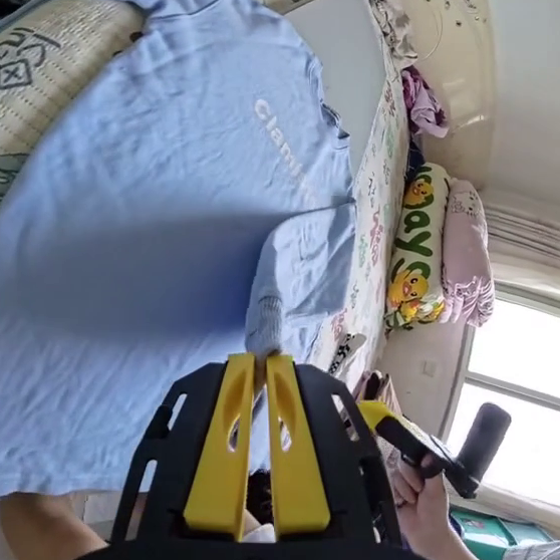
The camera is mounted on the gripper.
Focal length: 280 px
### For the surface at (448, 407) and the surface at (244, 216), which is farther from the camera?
The surface at (448, 407).

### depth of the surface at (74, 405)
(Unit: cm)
17.7cm.

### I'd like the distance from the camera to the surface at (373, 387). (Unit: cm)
111.4cm.

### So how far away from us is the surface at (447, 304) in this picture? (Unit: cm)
146.7cm.

